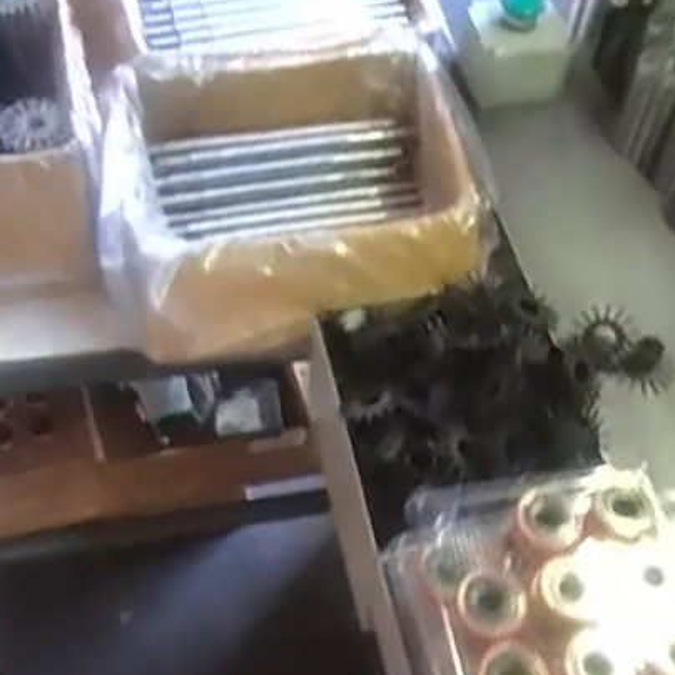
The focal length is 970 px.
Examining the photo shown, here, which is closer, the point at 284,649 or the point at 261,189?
the point at 261,189

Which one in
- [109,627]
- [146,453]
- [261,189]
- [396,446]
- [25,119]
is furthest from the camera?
[109,627]

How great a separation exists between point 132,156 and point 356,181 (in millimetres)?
213

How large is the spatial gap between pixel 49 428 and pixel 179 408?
15.7 centimetres

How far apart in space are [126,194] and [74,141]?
0.183 feet

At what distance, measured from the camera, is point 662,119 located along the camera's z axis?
0.782m

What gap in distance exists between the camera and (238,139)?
89.0 cm

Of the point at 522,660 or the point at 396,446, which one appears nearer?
the point at 522,660

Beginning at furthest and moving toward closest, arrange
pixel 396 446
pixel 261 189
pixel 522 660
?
pixel 261 189 → pixel 396 446 → pixel 522 660

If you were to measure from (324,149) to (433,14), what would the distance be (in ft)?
0.549

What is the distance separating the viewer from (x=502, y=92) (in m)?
0.846

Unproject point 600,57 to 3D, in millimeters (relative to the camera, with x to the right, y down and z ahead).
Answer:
(242, -256, 893)

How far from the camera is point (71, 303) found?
2.662 ft

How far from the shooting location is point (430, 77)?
86.4cm

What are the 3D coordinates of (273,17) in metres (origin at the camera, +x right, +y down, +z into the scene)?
(-0.061, -0.305, 0.933)

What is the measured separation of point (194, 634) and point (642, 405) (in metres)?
0.957

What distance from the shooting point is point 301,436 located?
1089 millimetres

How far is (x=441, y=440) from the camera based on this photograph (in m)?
0.667

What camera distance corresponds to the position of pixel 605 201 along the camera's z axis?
2.636ft

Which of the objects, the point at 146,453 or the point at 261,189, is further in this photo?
the point at 146,453

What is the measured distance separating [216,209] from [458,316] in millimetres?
275

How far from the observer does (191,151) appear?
2.908ft

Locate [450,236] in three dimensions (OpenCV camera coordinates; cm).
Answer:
(9.0, -8.0, 77.3)
